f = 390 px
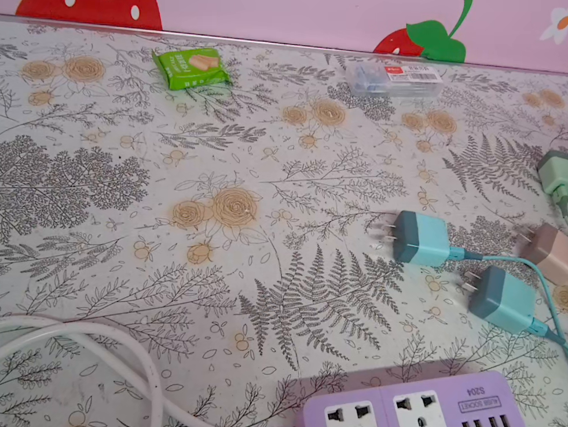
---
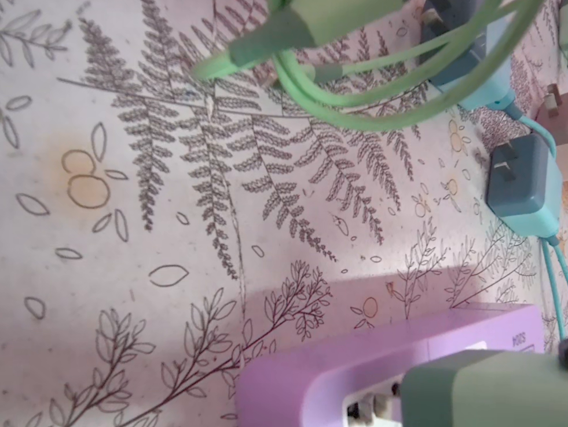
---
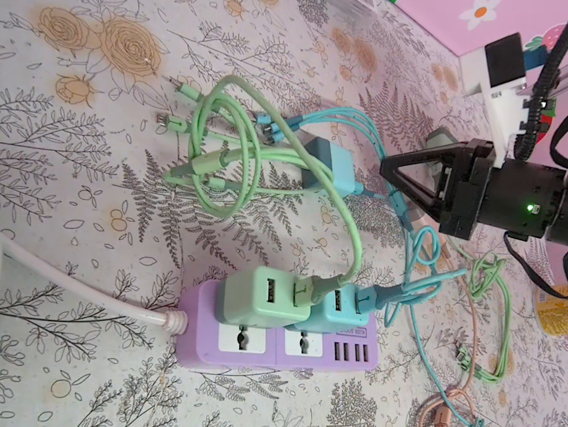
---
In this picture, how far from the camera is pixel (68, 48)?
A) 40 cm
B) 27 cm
B
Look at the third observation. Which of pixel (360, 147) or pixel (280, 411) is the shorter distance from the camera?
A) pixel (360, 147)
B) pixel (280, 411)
B
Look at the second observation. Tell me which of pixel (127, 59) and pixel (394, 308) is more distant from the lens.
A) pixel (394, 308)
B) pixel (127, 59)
A
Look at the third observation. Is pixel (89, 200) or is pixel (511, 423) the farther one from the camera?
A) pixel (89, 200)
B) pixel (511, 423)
B
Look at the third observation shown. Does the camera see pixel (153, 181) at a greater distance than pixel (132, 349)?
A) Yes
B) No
A
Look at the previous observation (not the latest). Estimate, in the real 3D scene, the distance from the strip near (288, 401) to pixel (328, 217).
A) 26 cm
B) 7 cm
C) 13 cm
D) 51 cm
B
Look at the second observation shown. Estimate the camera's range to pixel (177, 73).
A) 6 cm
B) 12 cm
B
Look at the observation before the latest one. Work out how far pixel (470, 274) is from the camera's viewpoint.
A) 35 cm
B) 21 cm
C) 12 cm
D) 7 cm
B
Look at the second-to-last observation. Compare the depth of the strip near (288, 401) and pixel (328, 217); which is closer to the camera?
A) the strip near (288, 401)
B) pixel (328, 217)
A
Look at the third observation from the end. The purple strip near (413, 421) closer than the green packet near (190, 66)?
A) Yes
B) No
A
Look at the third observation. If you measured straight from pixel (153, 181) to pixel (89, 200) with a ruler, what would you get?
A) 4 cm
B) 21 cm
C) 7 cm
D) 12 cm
A
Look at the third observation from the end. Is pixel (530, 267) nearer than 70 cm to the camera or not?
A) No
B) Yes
B
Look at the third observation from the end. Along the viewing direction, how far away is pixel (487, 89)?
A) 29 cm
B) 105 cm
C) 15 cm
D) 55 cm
D
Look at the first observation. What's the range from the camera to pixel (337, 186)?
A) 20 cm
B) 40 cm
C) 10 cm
B
